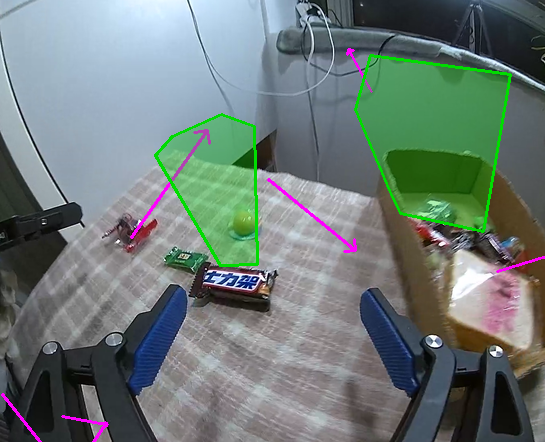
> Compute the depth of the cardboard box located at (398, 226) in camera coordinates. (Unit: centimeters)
20.6 cm
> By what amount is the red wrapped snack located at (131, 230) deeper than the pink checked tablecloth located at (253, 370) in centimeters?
9.2 cm
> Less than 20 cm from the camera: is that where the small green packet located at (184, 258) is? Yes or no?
no
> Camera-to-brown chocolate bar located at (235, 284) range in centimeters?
20.3 cm
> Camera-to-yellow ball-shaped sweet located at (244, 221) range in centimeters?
26.2 cm
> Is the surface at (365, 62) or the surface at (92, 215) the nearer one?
the surface at (92, 215)
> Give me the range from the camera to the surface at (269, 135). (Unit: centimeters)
77.6 cm
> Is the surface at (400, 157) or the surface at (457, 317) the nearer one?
the surface at (457, 317)
